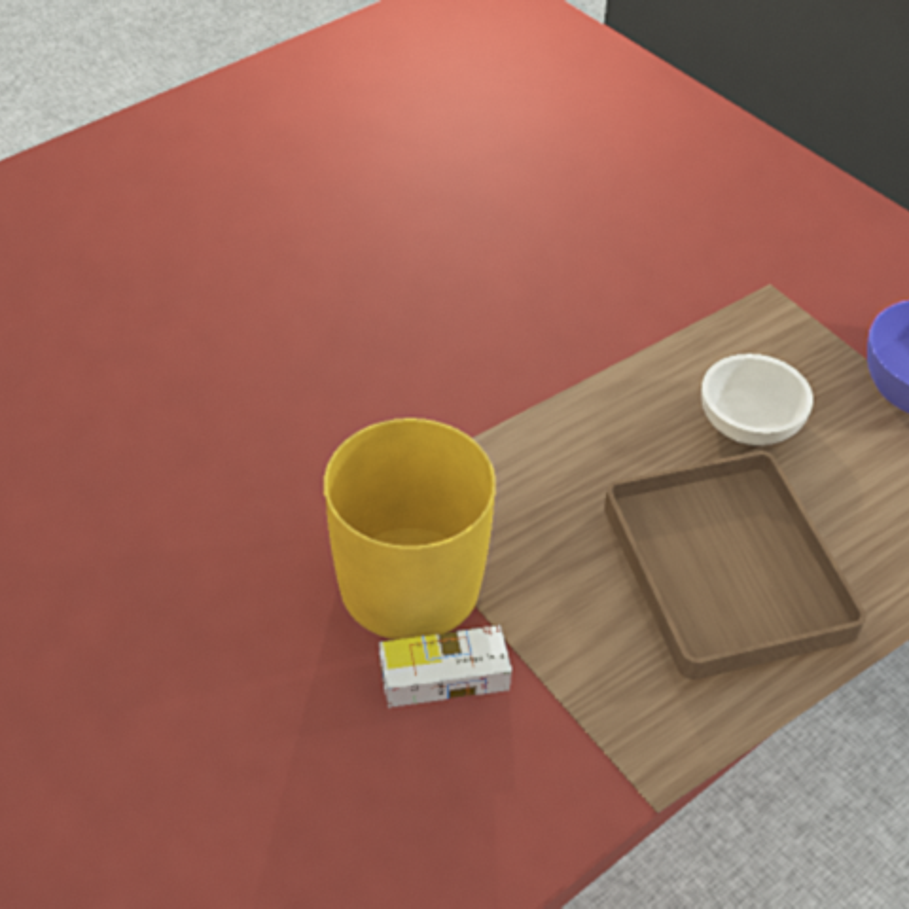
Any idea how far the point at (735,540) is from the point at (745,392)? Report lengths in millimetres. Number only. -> 145
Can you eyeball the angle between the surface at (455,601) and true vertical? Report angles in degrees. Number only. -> 5
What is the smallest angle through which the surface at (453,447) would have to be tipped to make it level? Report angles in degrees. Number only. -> 89
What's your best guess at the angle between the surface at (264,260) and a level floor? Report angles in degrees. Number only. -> 0
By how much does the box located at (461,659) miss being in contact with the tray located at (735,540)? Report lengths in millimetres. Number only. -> 109
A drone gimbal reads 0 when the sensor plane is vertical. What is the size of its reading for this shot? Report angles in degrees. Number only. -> 48
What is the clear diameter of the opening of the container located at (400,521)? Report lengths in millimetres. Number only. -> 105
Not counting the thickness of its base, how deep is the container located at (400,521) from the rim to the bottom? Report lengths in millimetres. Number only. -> 106
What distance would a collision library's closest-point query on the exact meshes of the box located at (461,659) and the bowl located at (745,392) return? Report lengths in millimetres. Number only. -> 247
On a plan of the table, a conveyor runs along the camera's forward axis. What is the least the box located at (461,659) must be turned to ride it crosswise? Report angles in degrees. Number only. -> 11
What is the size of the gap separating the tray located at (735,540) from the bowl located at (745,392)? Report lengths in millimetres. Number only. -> 9
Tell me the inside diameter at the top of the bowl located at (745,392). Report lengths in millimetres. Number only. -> 74
